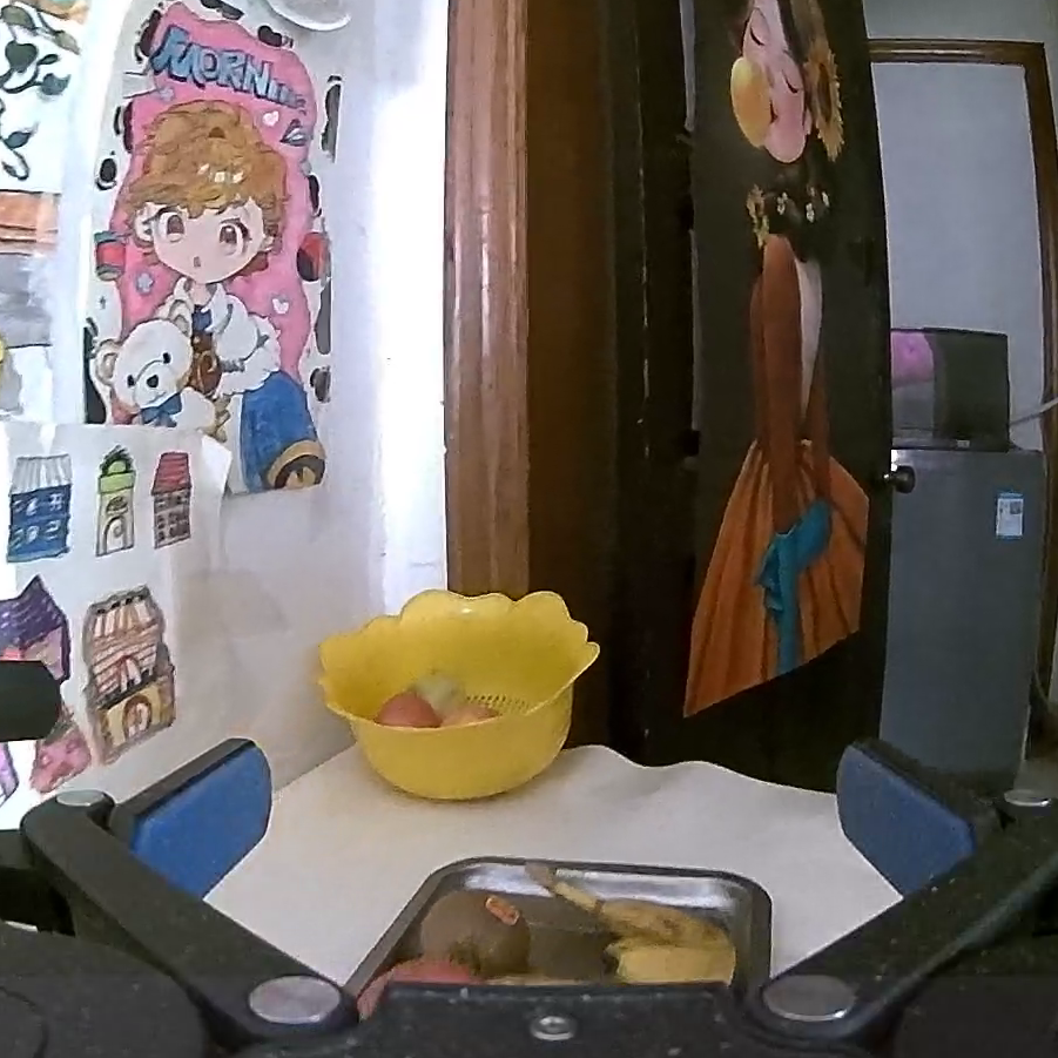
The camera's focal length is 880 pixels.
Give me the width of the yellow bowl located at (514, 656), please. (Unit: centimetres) 19.9 cm.
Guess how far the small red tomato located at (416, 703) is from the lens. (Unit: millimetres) 667 mm.
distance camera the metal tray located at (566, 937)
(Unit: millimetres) 457 mm.
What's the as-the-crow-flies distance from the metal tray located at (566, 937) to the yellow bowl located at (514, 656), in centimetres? 31.0 cm.
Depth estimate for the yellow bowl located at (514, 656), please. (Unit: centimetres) 73.9 cm.
